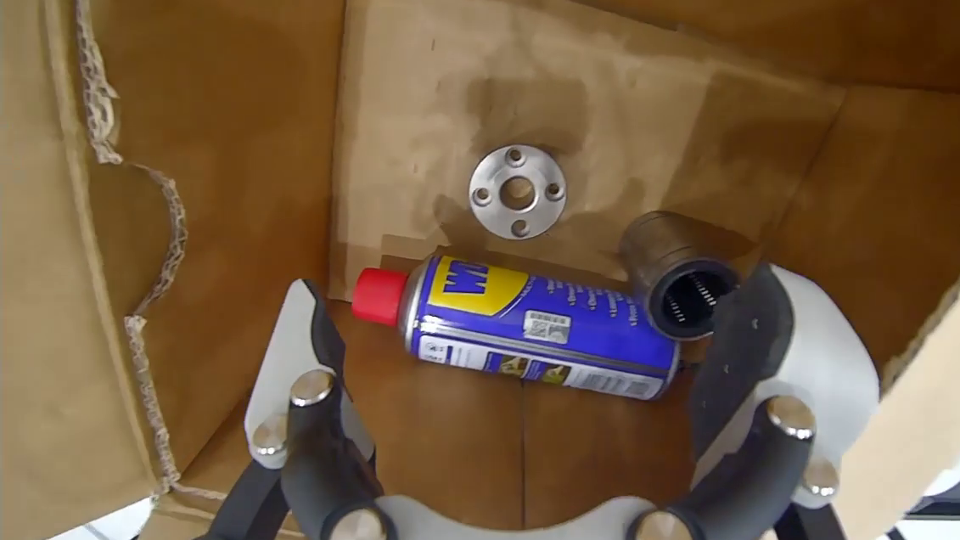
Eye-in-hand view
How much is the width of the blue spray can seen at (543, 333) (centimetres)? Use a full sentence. Width-wise, the blue spray can seen at (543, 333) comes in at 6.0 cm.
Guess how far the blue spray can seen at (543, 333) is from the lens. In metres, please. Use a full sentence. Relative to the camera, the blue spray can seen at (543, 333) sits at a depth of 0.228 m.
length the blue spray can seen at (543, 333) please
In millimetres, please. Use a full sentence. The physical length of the blue spray can seen at (543, 333) comes to roughly 192 mm.
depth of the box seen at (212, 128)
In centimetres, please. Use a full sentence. The camera is separated from the box seen at (212, 128) by 13.8 cm.
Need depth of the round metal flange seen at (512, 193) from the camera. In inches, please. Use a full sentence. From the viewpoint of this photo, the round metal flange seen at (512, 193) is 9.6 in away.
